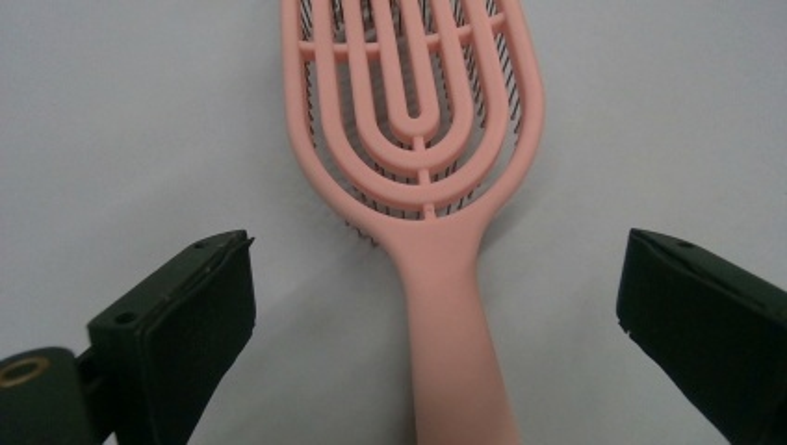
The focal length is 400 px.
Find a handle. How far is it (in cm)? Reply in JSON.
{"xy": [463, 408], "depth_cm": 9.8}
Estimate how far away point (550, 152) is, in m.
0.15
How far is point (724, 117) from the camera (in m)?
0.16
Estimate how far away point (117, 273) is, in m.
0.13
